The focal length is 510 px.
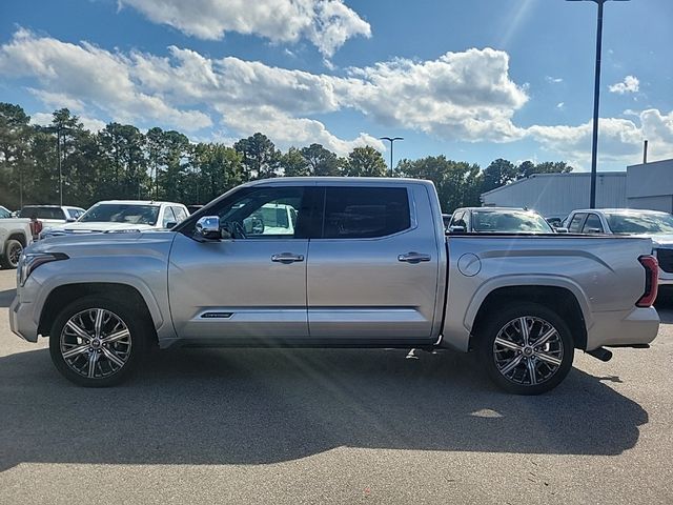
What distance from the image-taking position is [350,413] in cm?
425

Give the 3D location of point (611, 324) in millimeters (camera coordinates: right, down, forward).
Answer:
(2502, 655, 4660)

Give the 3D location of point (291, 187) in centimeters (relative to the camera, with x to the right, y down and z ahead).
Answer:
(-43, -62, 493)

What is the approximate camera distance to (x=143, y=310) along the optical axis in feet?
15.8

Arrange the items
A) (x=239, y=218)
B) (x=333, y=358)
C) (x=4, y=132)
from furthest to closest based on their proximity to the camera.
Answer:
(x=4, y=132), (x=333, y=358), (x=239, y=218)

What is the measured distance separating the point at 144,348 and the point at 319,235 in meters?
1.96

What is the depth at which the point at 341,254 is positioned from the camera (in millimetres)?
4609

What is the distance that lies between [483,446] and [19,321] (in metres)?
4.19

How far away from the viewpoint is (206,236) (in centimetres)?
460

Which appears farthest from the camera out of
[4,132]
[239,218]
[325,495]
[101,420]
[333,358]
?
[4,132]

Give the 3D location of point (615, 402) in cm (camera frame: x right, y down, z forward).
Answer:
(251, 134, 460)

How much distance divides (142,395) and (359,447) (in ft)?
7.01

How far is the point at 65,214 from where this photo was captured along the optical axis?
59.9ft

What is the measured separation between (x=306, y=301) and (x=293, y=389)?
86cm

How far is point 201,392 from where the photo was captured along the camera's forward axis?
4695mm

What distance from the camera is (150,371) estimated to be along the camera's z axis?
5281 millimetres

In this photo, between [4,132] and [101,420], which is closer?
[101,420]

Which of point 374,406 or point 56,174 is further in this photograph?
point 56,174

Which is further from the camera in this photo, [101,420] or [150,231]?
[150,231]

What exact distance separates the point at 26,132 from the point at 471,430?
7958 cm

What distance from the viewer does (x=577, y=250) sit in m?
4.63

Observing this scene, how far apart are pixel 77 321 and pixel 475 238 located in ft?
12.3

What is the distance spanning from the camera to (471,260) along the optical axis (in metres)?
4.62
